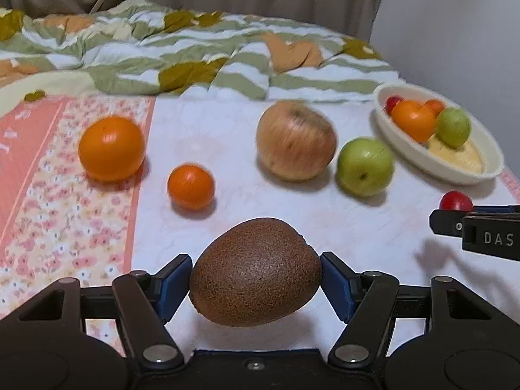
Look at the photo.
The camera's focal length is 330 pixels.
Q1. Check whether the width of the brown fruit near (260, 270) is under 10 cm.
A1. Yes.

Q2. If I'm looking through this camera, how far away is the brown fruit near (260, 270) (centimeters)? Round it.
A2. 13 cm.

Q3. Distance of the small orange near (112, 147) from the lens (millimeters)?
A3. 237 mm.

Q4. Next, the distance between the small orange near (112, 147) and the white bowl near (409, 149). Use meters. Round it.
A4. 0.29 m.

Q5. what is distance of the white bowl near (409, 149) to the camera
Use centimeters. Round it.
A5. 32 cm.

